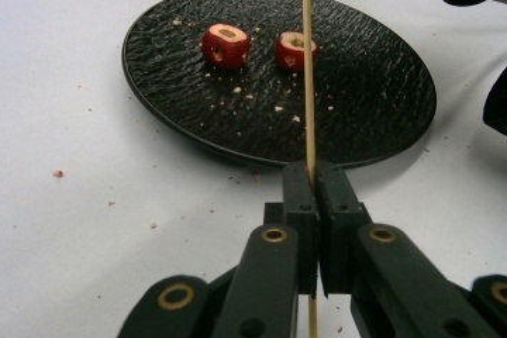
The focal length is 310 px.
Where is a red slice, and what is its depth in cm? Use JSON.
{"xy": [226, 40], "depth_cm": 19.0}
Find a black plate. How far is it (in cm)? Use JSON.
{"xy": [375, 104], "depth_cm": 20.3}
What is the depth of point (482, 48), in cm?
31.7
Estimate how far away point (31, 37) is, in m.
0.213
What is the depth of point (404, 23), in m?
0.327
